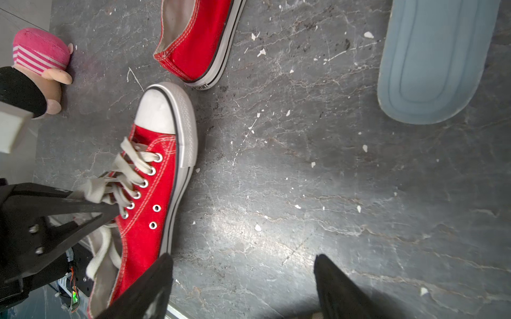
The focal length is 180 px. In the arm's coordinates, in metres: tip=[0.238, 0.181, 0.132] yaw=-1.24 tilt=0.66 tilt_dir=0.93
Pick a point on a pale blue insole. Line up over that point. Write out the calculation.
Pale blue insole: pixel (431, 61)
Going straight down, the gripper lands at: (290, 213)
Offset right in the picture ≈ 0.129 m
Offset up in the picture ≈ 0.138 m
Picture right, in the arm's axes = (cos(yaw), sin(yaw)) = (cos(-1.24), sin(-1.24)) = (0.325, -0.946)
Picture up, in the arm's axes = (-sin(yaw), cos(yaw)) = (0.946, 0.325)
Move = offset right × picture right + offset up × picture up = 0.129 × (0.325, -0.946) + 0.138 × (0.946, 0.325) = (0.172, -0.077) m
Goal = tip + move = (0.238, 0.181) + (0.172, -0.077) = (0.410, 0.104) m
Distance to move = √(0.172² + (-0.077)²) = 0.188 m
Lined up to begin with (within 0.02 m)? 0.188 ≥ 0.02, so no
